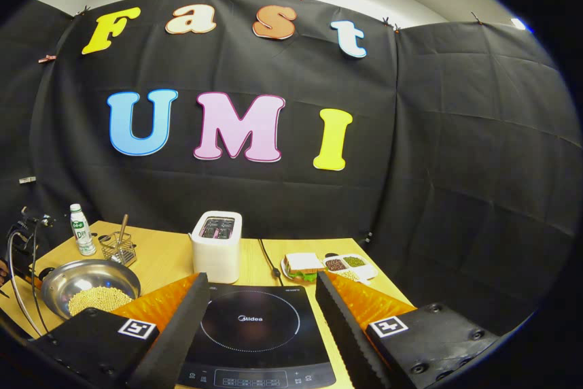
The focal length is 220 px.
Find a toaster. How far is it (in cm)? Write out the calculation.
Pixel: (215, 245)
Endpoints: (192, 246), (241, 248)
Size in pixels = √((241 - 192)² + (248 - 246)²) = 49 px
Physical size ≈ 12.4 cm
Distance = focal length × physical size / size in pixels = 220 × 12.4 / 49 = 55.7 cm
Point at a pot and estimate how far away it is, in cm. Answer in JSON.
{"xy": [90, 281], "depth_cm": 39.0}
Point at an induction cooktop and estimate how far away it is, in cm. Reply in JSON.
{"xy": [253, 336], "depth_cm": 31.1}
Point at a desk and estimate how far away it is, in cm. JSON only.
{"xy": [162, 258], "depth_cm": 65.4}
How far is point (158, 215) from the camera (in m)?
0.934
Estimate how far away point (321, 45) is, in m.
0.868
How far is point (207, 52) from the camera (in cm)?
81.7
